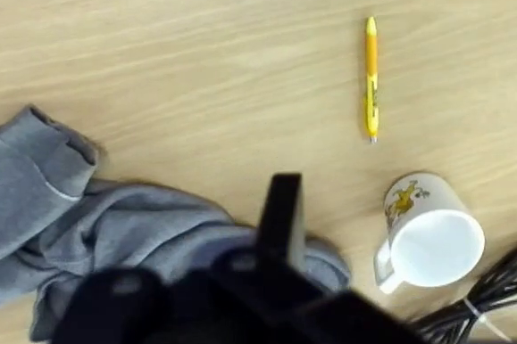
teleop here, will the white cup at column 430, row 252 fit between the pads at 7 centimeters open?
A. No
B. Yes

A.

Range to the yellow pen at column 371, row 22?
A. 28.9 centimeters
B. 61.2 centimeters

B.

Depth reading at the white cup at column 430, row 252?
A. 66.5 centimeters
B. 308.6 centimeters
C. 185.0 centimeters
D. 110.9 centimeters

A.

